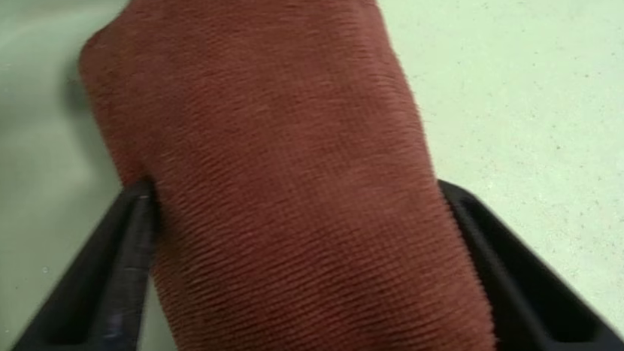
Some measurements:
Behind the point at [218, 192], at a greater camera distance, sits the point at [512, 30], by 0.085 m.
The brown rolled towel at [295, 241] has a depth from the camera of 0.094 m.
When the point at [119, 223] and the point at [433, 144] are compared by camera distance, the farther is the point at [433, 144].
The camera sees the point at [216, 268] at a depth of 0.097 m.
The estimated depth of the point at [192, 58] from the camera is 0.110 m.
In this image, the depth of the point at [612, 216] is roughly 0.172 m.
